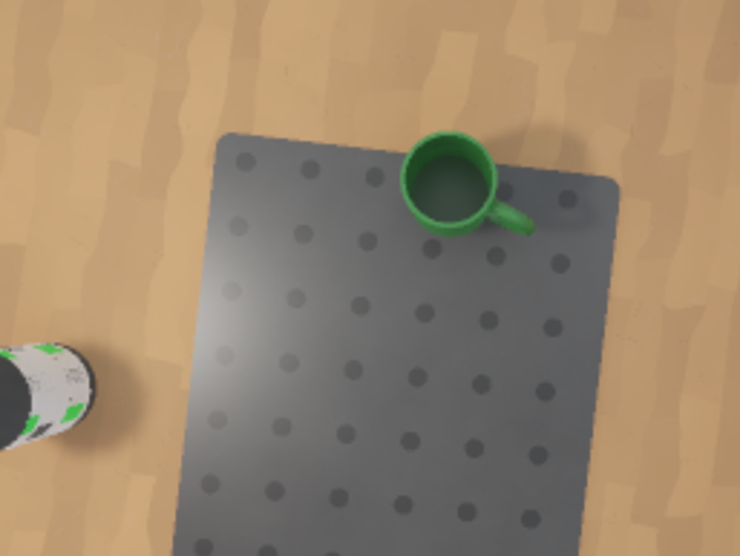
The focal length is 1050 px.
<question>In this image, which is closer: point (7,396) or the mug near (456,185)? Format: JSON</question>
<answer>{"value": "point (7,396)"}</answer>
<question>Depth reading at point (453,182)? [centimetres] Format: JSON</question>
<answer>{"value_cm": 81.4}</answer>
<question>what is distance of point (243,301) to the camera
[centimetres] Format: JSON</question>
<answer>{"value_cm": 83.0}</answer>
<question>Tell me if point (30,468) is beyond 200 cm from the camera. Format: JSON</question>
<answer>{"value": false}</answer>
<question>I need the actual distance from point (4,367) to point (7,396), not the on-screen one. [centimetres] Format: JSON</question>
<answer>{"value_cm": 2.1}</answer>
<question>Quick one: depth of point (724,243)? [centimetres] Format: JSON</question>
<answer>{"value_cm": 80.2}</answer>
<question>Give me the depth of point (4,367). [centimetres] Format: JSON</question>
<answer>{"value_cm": 70.1}</answer>
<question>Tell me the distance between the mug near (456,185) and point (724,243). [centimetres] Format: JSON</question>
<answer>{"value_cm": 21.4}</answer>
